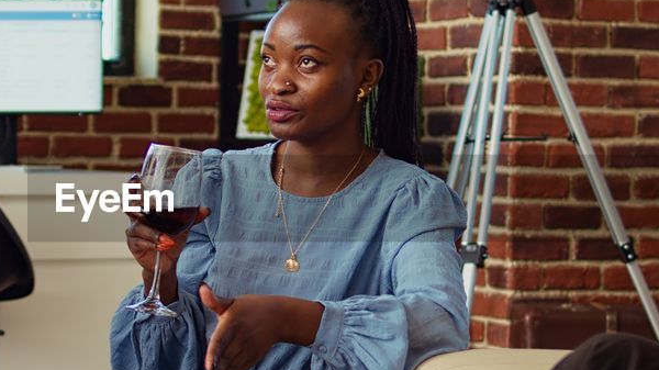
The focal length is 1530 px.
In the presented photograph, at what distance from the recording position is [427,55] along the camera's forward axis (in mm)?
4171

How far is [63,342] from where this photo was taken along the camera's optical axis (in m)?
3.68

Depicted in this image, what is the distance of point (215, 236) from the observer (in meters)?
2.10

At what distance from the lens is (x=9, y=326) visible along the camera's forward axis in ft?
12.1

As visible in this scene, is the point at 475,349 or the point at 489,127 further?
the point at 489,127

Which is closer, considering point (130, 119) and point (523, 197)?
point (523, 197)

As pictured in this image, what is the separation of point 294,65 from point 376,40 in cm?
14

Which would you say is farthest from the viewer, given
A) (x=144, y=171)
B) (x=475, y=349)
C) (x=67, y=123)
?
(x=67, y=123)

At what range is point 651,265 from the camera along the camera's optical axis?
417cm

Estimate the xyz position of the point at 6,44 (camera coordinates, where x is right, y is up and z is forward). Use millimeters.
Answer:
(-912, 397, 4277)

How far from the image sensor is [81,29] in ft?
14.2

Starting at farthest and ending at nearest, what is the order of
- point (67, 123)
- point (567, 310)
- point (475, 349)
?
point (67, 123) > point (567, 310) > point (475, 349)

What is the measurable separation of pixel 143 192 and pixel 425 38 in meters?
2.60

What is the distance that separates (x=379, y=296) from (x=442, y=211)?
0.16m

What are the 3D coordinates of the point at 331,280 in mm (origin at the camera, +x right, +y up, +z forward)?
(2, -126, 2018)

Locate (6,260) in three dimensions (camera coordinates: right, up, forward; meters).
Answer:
(-0.70, -0.16, 3.29)

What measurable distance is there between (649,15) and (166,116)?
160 centimetres

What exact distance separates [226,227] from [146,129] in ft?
9.25

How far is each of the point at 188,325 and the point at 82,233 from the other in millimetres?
1866

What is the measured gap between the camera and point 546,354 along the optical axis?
1.91 metres

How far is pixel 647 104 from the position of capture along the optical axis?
13.6ft

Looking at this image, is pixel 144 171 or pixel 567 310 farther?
pixel 567 310

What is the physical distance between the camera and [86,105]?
4374 millimetres
